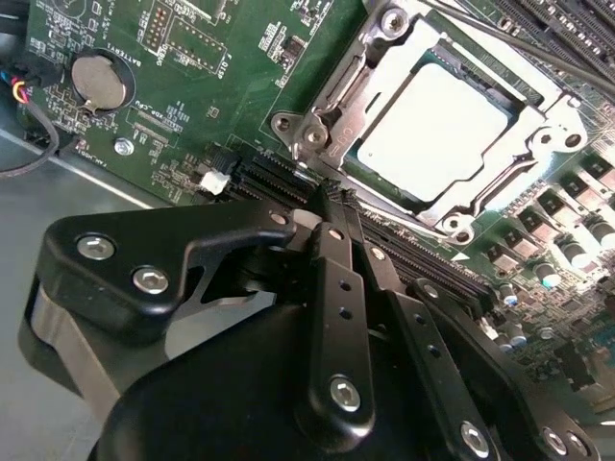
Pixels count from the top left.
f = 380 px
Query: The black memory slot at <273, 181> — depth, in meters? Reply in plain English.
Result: 0.160m.
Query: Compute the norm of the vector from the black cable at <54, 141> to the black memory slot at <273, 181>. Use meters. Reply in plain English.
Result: About 0.086m, straight-line.
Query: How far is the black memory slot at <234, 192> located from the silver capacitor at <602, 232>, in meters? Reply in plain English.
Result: That's roughly 0.155m.
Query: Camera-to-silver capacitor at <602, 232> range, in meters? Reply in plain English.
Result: Its depth is about 0.157m.
